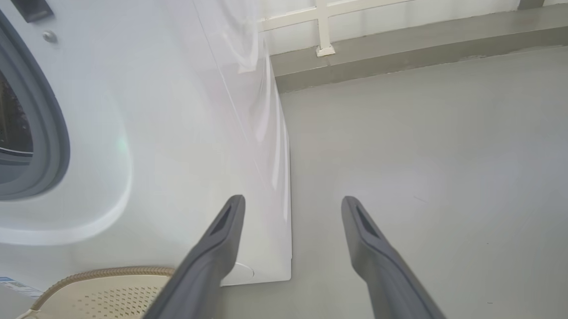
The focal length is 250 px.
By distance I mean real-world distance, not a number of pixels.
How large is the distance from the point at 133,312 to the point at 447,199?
66.6 centimetres

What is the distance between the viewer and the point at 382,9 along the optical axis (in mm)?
1036

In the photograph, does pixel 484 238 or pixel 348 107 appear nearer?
pixel 484 238

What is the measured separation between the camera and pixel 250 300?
1.405 feet

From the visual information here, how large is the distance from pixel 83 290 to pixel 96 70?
0.400 meters

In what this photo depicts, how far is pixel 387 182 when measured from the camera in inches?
22.19

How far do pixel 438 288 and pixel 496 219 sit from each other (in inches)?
7.47

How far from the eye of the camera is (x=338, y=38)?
111.3cm

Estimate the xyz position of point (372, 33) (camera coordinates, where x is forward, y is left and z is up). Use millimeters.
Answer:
(1101, -386, 546)

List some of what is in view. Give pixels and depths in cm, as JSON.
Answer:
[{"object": "low ledge", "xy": [415, 39], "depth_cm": 98.2}, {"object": "white railing", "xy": [321, 14], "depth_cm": 98.6}]

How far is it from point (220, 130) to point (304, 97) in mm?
803

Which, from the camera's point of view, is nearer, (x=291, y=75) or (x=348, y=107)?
(x=348, y=107)

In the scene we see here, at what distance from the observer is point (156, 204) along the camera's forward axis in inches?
10.63

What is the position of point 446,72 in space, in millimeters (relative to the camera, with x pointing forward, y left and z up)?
(877, -575, 308)

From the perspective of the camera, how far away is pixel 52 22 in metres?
0.174

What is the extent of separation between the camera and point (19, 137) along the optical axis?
0.848 feet

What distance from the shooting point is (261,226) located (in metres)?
0.303

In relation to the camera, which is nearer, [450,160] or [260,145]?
[260,145]
